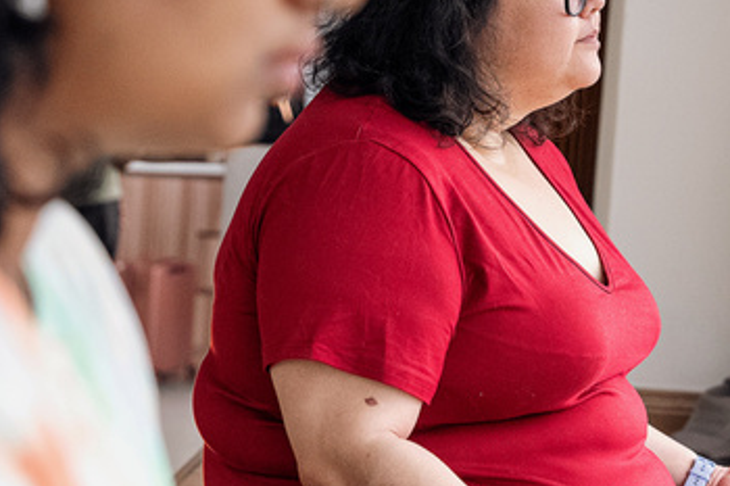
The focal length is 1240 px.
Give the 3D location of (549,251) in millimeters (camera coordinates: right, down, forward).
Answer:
(215, 10, 1429)

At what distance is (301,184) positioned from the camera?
132 cm

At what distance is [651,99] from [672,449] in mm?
2021

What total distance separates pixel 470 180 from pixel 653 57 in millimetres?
2279

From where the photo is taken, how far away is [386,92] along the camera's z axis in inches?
57.0

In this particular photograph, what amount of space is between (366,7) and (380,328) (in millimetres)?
503

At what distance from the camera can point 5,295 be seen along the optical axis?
45 cm

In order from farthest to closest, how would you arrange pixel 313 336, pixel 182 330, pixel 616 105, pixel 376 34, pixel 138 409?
pixel 616 105, pixel 182 330, pixel 376 34, pixel 313 336, pixel 138 409

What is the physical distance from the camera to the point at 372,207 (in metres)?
1.31

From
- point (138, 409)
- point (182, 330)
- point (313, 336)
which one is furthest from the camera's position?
point (182, 330)

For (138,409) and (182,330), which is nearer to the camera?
(138,409)

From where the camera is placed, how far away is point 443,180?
137 cm

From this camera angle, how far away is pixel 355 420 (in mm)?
1253

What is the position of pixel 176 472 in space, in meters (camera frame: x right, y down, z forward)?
(-0.47, 0.57, 3.13)

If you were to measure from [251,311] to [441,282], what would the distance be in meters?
0.23

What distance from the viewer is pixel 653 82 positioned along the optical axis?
3.53 m

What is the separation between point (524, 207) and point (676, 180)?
86.0 inches

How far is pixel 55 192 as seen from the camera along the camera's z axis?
1.61 feet

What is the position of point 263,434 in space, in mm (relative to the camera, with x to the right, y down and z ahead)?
(-111, 212, 1381)

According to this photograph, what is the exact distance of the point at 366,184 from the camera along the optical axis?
1.32m

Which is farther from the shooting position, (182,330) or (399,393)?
(182,330)

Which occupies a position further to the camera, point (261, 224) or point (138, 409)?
point (261, 224)

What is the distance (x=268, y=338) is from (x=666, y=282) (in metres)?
2.51
